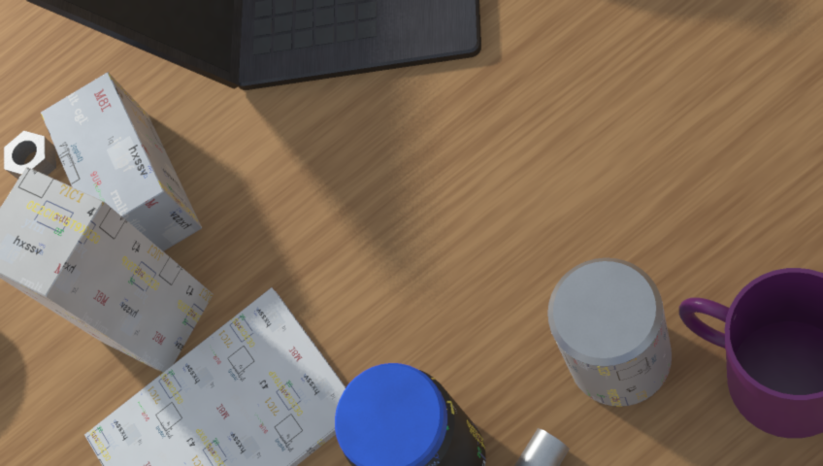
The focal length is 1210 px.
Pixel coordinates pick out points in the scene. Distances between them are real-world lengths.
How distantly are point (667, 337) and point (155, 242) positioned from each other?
42.6 centimetres

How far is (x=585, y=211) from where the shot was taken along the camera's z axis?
928 mm

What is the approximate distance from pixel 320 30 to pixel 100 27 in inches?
7.41

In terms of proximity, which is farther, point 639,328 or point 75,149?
point 75,149

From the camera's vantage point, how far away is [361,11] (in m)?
1.04

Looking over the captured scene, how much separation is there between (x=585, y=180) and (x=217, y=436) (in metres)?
0.34

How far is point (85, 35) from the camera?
112.0cm

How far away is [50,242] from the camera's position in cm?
81.1

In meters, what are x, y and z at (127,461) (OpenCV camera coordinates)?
(-0.219, 0.176, 0.933)

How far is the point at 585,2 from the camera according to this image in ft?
3.28

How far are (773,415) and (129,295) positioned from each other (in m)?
0.46

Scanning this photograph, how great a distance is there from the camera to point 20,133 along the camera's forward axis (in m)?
1.09

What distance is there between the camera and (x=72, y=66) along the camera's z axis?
1.11 m

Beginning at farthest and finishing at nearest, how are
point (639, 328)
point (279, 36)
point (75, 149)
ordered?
point (279, 36), point (75, 149), point (639, 328)

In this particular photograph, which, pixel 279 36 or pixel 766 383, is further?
pixel 279 36

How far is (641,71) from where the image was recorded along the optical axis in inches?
37.89

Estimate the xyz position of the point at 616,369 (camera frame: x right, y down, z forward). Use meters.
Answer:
(0.132, 0.088, 0.776)
